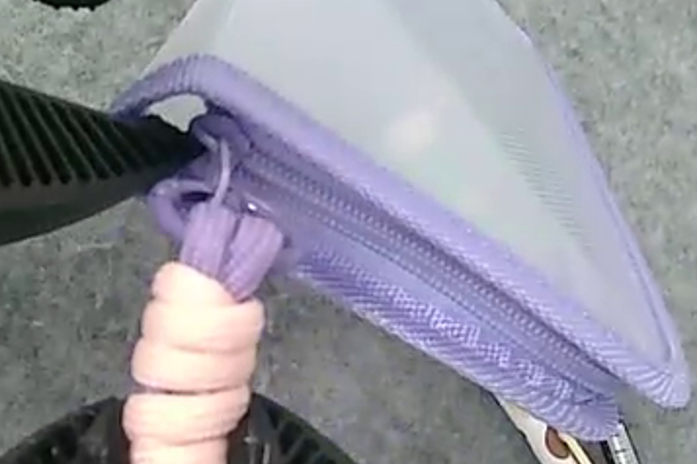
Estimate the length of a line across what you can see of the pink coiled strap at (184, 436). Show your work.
Actual size: about 1.5 cm
Endpoints: (124, 425), (226, 444)
Size in pixels = sqrt((226 - 124)^2 + (444 - 425)^2) = 104 px
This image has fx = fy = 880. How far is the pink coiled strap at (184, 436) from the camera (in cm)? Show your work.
Depth = focal length * actual size / size in pixels = 880 * 1.5 / 104 = 12.7 cm
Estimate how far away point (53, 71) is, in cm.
30.9
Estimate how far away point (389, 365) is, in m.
0.307
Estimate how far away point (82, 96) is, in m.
0.309
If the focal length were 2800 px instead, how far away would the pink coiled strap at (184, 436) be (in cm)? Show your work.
Depth = focal length * actual size / size in pixels = 2800 * 1.5 / 104 = 40.4 cm
